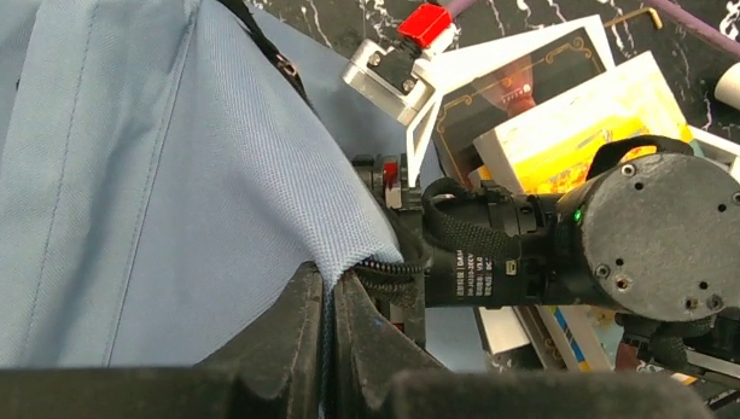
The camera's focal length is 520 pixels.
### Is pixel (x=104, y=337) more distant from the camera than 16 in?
no

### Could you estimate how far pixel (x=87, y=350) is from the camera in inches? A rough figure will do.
11

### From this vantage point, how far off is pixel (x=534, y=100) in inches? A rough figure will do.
15

